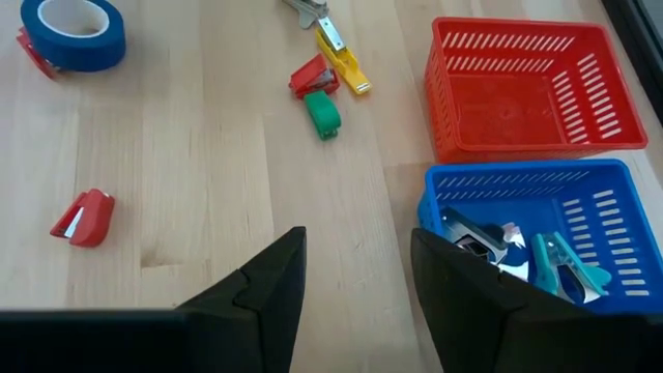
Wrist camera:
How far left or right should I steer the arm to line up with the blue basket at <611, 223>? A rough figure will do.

0.20 metres right

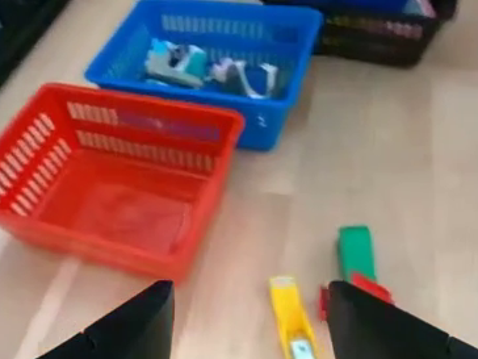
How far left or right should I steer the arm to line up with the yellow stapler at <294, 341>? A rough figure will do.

0.04 metres right

